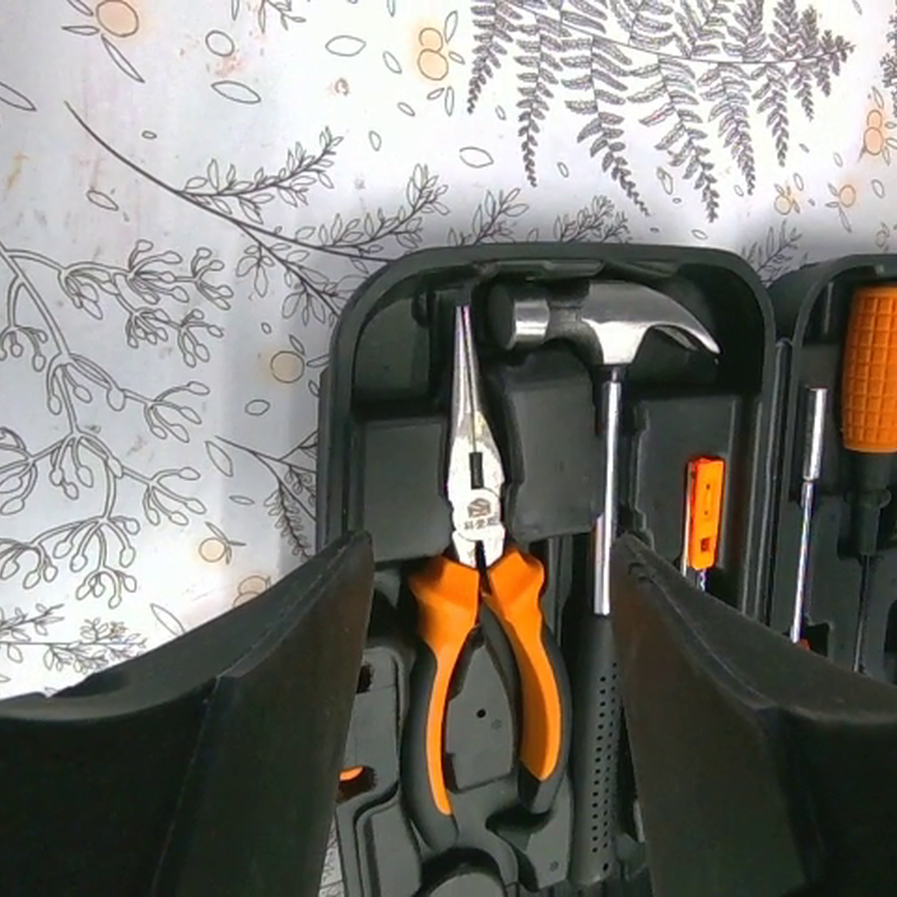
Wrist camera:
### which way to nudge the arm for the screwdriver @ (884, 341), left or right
right

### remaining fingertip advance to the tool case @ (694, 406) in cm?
7.8

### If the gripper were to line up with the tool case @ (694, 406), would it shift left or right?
right

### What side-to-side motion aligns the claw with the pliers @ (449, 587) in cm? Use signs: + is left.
1.2

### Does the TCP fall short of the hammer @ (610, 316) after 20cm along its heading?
no

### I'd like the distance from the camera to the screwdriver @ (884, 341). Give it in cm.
26.1

